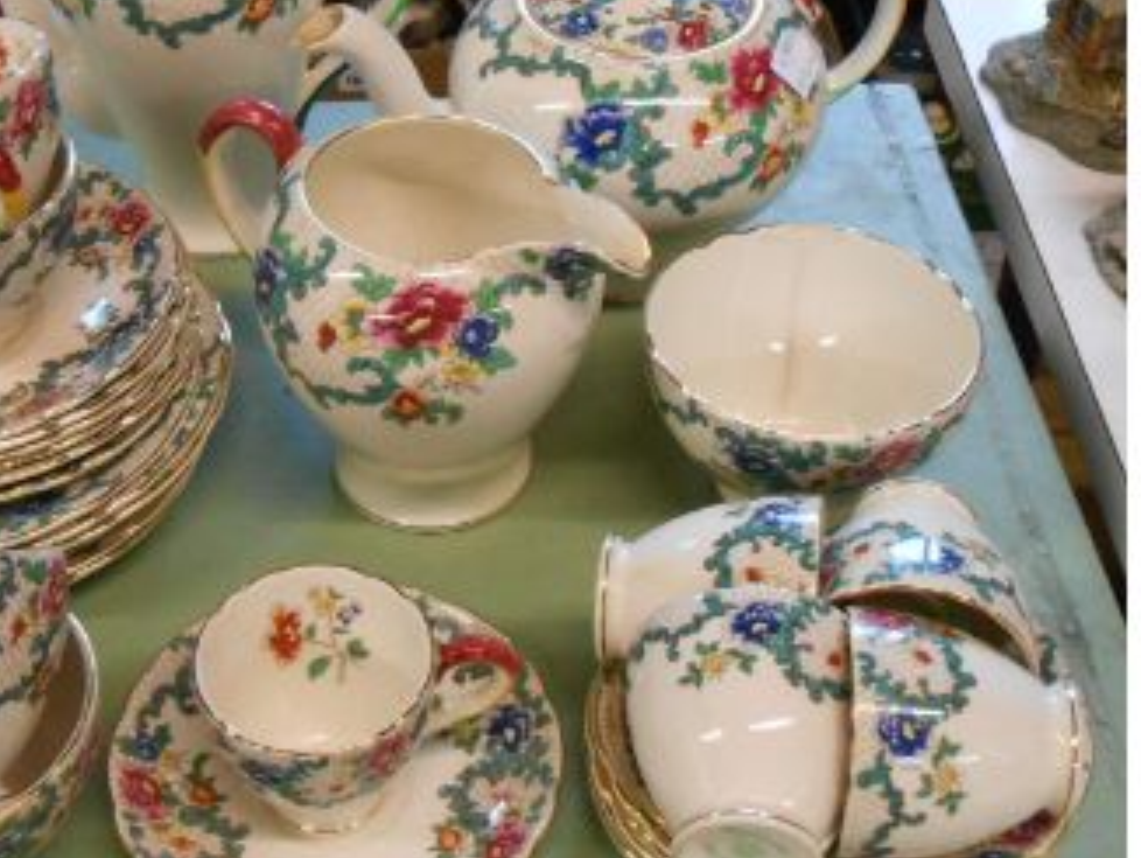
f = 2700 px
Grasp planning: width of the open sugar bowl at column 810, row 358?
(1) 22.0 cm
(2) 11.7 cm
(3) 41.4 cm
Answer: (2)
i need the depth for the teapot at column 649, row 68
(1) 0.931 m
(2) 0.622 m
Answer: (1)
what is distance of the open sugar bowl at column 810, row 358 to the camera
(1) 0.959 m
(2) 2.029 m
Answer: (1)
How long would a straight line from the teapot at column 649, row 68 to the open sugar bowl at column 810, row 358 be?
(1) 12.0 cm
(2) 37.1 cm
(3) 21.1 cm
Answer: (1)
